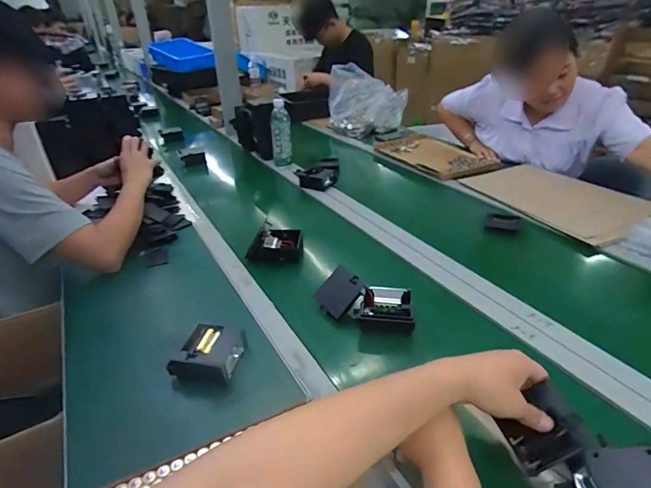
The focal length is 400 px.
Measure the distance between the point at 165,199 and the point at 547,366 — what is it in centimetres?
100.3

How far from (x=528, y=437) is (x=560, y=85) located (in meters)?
1.123

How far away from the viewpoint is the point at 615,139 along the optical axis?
1176 millimetres

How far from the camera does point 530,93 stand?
4.313 feet

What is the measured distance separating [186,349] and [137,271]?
13.79 inches

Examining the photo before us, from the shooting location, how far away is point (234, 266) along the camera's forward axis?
2.764 ft

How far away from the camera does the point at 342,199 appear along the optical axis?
3.839 ft

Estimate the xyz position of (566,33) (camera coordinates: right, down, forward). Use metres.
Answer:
(0.730, -0.638, 1.208)

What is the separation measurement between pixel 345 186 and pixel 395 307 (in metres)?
1.186

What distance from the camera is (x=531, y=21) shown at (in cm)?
123.6

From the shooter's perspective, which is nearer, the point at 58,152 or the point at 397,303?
the point at 397,303

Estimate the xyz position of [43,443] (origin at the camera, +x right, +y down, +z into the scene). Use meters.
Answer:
(-0.412, 0.291, 0.581)

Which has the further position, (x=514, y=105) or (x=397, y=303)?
(x=514, y=105)

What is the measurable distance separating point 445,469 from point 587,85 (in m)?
1.404

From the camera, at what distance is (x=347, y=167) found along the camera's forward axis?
1785 millimetres

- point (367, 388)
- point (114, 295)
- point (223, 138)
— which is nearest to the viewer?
point (367, 388)

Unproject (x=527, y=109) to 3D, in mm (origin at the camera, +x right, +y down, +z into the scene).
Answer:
(672, -447, 1324)

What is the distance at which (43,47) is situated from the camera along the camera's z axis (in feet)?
2.783

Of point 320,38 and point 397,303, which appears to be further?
point 320,38

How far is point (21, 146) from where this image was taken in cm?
103.4

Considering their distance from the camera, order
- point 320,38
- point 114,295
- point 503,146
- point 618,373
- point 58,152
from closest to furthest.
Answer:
1. point 618,373
2. point 114,295
3. point 58,152
4. point 503,146
5. point 320,38

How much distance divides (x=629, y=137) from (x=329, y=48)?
1.921 meters

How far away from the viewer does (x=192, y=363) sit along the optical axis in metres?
0.581
